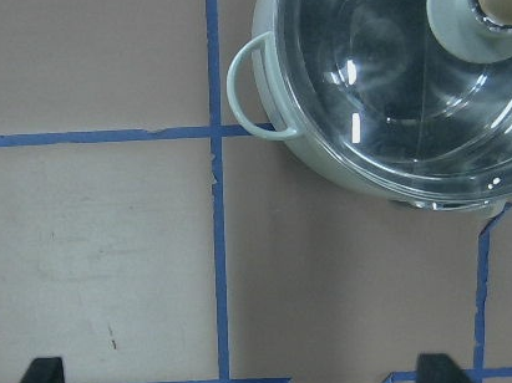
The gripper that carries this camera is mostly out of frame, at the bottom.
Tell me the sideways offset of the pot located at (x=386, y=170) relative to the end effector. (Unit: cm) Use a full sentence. The left/right gap between the gripper fingers and the pot located at (x=386, y=170) measures 10.8 centimeters right.
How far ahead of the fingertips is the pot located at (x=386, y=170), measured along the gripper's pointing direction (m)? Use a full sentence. Moving straight along its axis, the tool tip reaches the level of the pot located at (x=386, y=170) after 0.238 meters.
